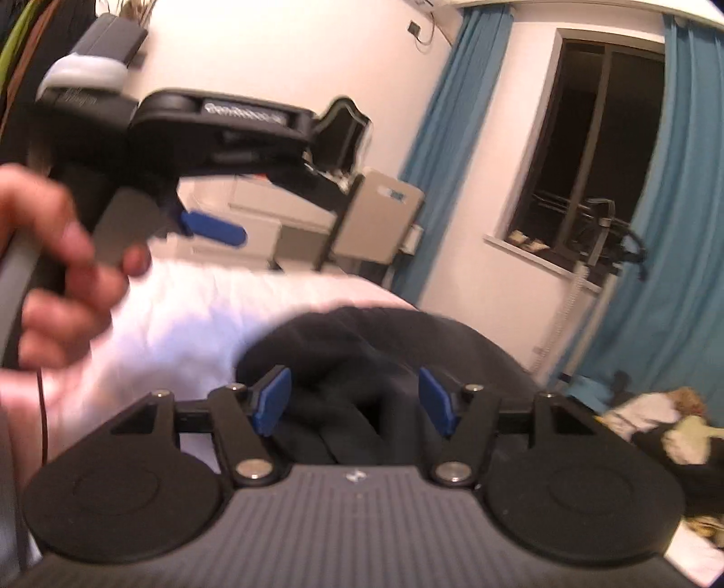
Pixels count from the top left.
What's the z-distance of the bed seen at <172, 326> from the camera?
approx. 0.4m
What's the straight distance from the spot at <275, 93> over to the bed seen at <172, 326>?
approx. 1.4m
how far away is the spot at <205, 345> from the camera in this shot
approx. 0.4m
